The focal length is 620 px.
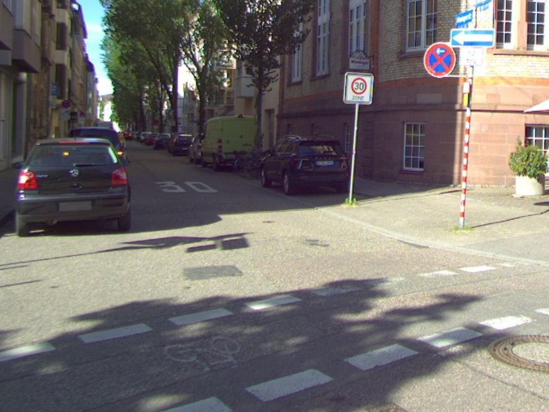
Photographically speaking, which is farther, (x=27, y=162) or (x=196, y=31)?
(x=196, y=31)

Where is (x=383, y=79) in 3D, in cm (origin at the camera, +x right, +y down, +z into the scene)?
(367, -404, 2036)

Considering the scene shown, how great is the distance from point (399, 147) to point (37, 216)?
12.1 meters

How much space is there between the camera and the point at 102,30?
117 feet

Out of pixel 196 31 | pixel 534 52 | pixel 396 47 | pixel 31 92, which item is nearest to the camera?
pixel 534 52

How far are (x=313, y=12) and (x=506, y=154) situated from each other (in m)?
14.0

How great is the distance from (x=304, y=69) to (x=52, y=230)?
67.8ft

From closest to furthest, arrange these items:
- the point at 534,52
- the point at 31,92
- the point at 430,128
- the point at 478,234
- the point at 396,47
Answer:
the point at 478,234
the point at 534,52
the point at 430,128
the point at 396,47
the point at 31,92

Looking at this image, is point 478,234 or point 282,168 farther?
point 282,168

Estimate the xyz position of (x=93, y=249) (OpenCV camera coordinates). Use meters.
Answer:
(-2.32, 0.52, 8.85)

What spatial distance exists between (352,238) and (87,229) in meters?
4.24

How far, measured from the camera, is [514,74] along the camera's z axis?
16.9 metres

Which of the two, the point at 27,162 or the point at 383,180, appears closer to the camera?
the point at 27,162

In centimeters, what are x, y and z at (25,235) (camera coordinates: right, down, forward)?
(-363, 39, 1018)

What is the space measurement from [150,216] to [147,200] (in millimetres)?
2932

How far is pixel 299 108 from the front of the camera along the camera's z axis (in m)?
30.2

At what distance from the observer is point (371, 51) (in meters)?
21.4

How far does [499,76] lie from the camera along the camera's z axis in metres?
17.0

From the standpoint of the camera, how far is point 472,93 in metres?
17.3

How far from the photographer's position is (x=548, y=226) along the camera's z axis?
1028cm

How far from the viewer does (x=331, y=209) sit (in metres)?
13.5

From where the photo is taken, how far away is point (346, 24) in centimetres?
2426

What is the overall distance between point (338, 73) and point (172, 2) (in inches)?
636
